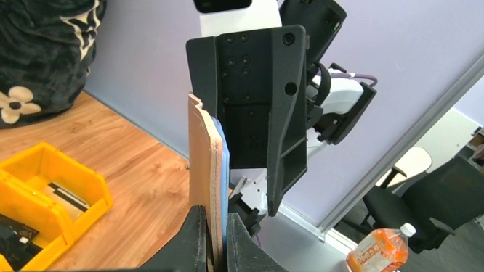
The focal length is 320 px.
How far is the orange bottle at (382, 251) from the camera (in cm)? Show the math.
Actual span ≈ 15.6 cm
Edge pixels: (346, 258), (407, 247)
Span in the image = √((407 - 346)² + (258 - 247)²) = 62 px
Distance from the camera = focal length × actual span / span in the image = 320 × 15.6 / 62 = 80.5 cm
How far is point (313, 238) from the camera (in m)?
0.93
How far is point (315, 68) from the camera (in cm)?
31.2
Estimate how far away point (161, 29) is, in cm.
86.6
